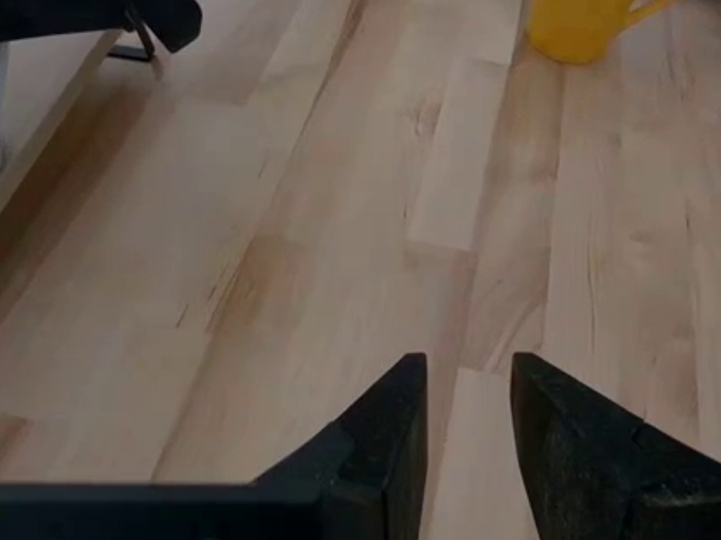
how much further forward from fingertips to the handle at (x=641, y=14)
38.8 cm
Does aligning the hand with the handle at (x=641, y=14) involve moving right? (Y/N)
Y
